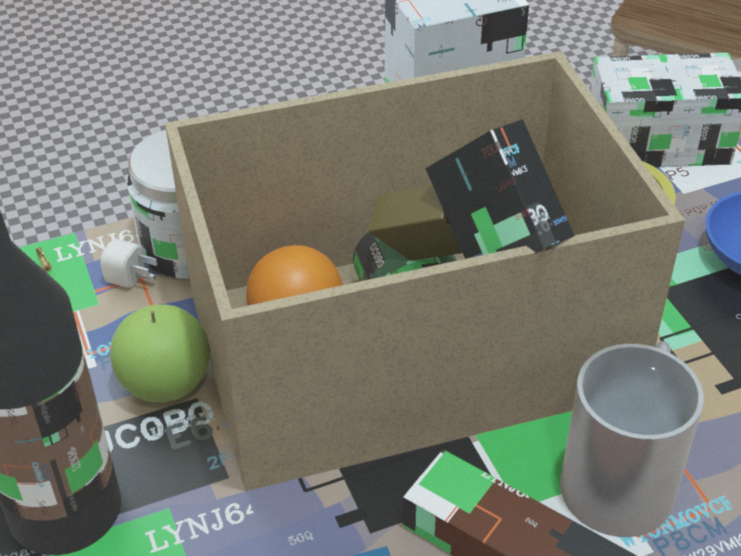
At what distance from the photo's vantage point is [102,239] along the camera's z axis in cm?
100.3

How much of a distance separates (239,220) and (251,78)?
192.8 cm

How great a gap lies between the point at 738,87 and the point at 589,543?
46.7 centimetres

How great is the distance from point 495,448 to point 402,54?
0.328 m

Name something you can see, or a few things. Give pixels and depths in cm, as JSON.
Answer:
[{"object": "box", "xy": [414, 223], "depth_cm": 81.1}, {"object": "charger", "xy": [125, 263], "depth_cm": 93.9}]

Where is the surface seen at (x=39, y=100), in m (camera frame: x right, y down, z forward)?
(-0.756, -0.405, 2.726)

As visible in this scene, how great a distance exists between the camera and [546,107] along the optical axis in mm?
922

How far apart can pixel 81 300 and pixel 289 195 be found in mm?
193

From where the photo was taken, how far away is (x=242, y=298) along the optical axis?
0.948m

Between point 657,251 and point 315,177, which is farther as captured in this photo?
point 315,177

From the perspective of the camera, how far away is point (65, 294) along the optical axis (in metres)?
0.688

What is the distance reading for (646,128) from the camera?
3.390 ft

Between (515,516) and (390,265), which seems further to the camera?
(390,265)

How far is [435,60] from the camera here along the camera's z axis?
94.3 centimetres

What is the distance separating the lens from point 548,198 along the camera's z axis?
29.33 inches

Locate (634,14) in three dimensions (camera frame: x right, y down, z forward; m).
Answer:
(0.469, -0.467, 2.117)

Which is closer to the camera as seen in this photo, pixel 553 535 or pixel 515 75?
pixel 553 535

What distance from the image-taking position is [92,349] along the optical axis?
914 millimetres
